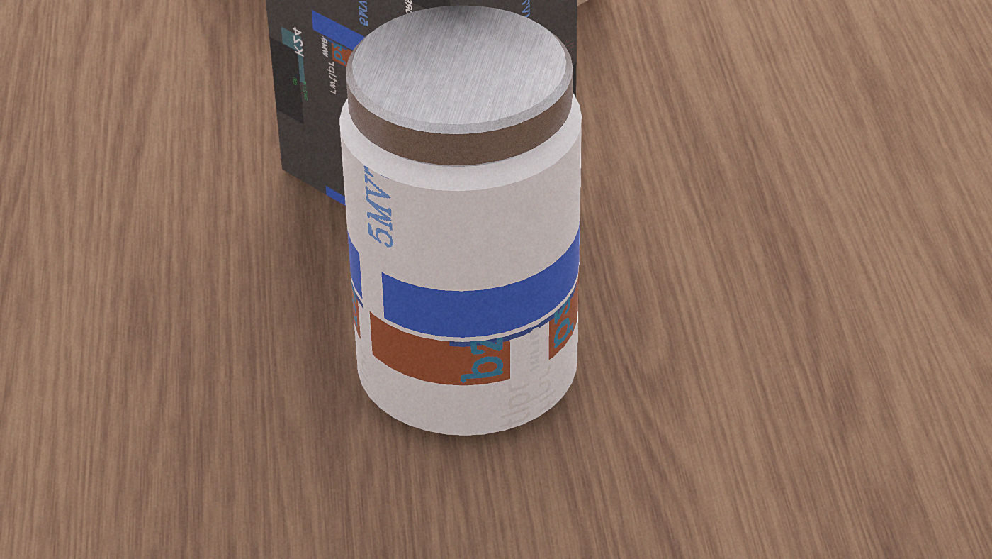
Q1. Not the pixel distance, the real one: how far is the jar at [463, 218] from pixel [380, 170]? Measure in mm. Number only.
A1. 28

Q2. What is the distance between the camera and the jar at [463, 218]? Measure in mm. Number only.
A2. 599

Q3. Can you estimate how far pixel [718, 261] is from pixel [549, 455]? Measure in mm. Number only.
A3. 116

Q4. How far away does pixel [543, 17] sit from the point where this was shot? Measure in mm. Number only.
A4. 694

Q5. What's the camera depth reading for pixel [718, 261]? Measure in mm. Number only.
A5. 731

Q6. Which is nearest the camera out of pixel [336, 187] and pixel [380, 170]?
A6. pixel [380, 170]

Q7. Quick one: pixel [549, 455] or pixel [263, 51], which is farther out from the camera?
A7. pixel [263, 51]

